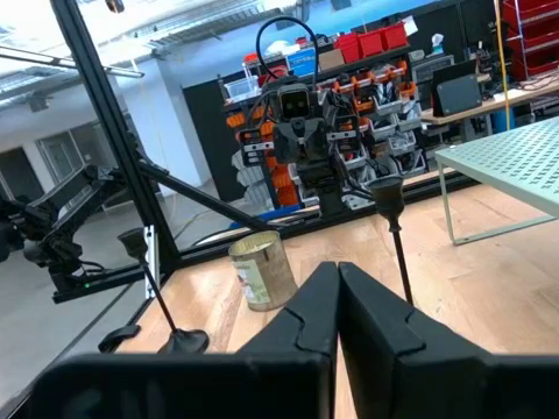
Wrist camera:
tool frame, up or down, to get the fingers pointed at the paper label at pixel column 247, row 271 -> Down
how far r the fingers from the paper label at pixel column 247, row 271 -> Around 0.405 m
